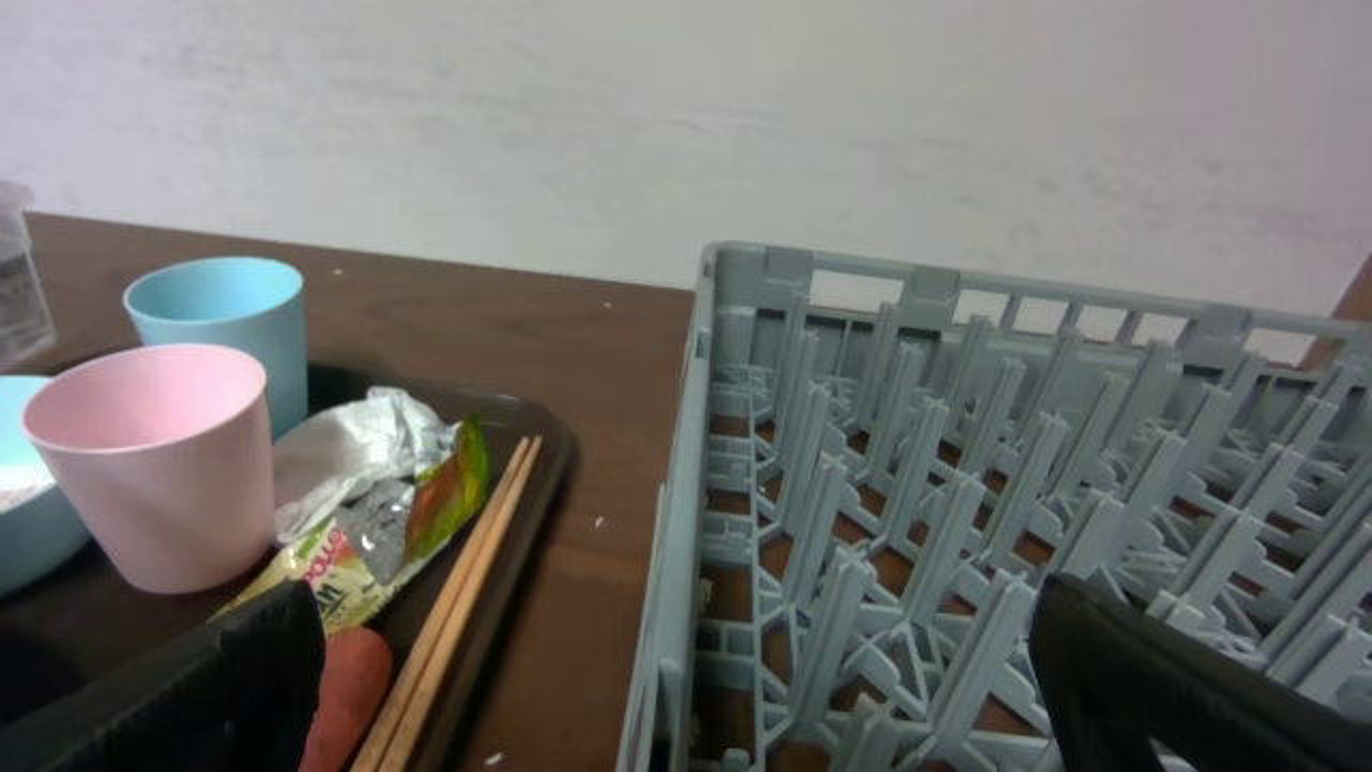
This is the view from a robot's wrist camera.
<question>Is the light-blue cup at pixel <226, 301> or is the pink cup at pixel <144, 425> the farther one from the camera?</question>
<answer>the light-blue cup</answer>
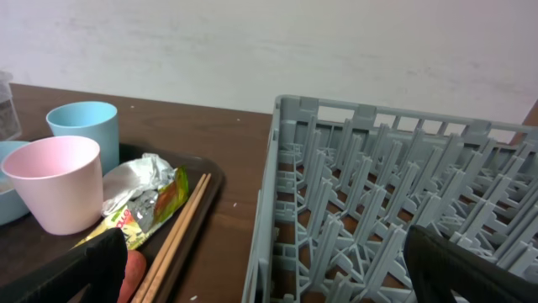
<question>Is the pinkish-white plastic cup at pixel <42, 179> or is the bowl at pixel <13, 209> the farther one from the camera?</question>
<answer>the bowl</answer>
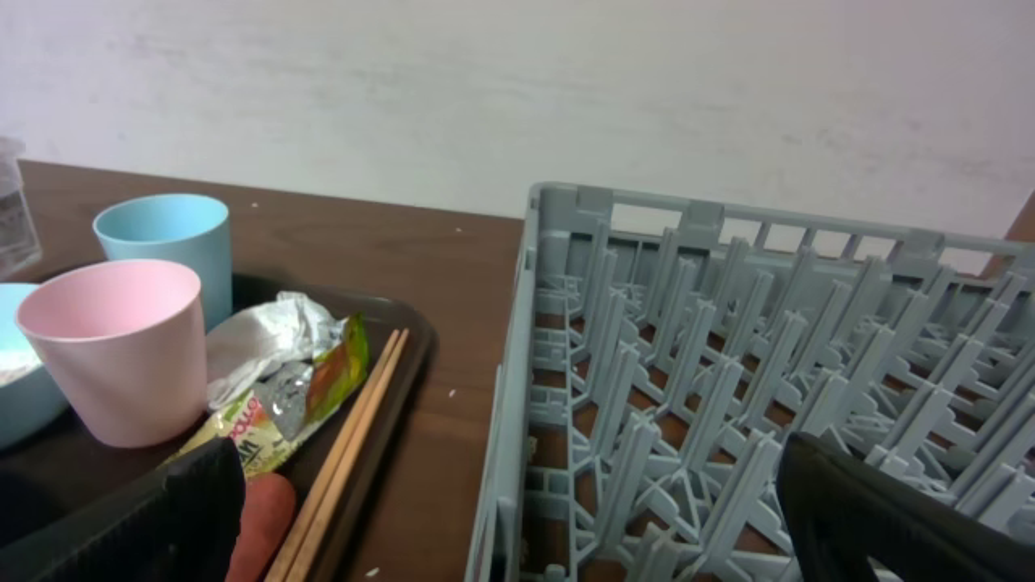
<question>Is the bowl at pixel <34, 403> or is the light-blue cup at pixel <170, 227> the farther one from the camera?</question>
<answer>the light-blue cup</answer>
